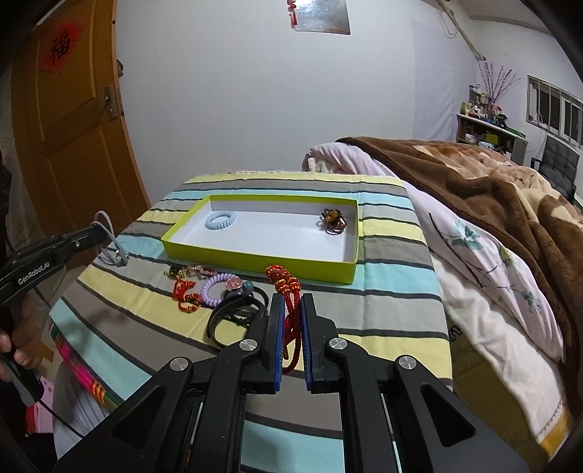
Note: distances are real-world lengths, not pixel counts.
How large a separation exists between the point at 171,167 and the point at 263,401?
149.3 centimetres

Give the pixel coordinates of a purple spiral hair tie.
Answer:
(215, 289)

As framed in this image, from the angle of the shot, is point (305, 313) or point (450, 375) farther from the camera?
point (450, 375)

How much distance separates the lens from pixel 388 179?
0.479 meters

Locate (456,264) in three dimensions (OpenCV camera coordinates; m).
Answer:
(0.348, 0.043, 0.375)

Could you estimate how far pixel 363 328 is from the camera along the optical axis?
205mm

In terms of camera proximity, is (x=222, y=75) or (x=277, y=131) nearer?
(x=222, y=75)

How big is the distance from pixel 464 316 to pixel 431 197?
30.8cm

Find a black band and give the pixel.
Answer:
(233, 313)

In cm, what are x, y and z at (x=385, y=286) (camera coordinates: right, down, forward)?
(11.2, 4.9, 24.3)

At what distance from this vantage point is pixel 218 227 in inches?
14.41

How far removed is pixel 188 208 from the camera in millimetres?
456

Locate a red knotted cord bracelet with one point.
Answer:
[286, 287]

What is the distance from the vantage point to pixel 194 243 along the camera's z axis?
1.124 feet

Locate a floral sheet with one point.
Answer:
(485, 262)

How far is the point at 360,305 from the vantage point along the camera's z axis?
0.228 meters

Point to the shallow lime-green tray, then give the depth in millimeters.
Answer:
(262, 260), 266 millimeters

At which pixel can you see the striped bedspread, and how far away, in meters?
(394, 277), 0.251 meters

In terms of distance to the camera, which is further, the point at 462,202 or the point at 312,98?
the point at 312,98

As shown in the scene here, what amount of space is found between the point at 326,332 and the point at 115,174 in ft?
4.210

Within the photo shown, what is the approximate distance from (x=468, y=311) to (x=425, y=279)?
0.204 m

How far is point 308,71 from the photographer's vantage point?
1.110 m

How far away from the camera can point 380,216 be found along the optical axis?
355 mm
